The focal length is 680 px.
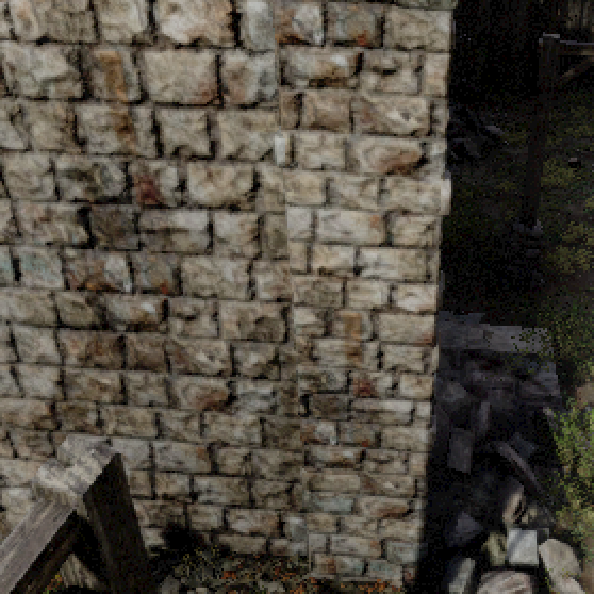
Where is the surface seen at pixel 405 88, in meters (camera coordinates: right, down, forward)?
(0.82, -1.57, 4.89)

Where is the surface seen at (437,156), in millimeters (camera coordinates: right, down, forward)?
(1112, -1112, 5131)

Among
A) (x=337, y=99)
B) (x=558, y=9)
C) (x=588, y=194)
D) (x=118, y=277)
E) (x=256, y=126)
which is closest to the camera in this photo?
(x=337, y=99)

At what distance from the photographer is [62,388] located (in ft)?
25.5

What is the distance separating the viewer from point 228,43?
17.3 feet

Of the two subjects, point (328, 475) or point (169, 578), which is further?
point (169, 578)

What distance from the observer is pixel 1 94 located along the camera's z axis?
234 inches

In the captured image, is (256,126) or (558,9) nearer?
(256,126)

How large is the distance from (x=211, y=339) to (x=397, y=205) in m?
2.52

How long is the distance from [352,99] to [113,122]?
2.11 meters

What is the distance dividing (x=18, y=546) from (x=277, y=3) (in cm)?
363

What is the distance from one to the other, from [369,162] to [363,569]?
4.95 meters

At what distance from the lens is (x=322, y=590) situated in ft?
26.7

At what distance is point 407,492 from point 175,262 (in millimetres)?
3343

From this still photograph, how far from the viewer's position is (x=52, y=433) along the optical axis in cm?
821

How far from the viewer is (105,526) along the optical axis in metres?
3.55

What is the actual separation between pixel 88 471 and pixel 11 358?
4670 mm

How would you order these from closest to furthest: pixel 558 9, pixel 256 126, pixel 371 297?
pixel 256 126
pixel 371 297
pixel 558 9

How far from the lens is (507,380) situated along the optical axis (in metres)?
10.4

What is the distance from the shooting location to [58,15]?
17.9 ft

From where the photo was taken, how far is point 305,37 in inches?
190

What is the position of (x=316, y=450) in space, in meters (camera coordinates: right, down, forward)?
(0.25, 1.51, 7.16)
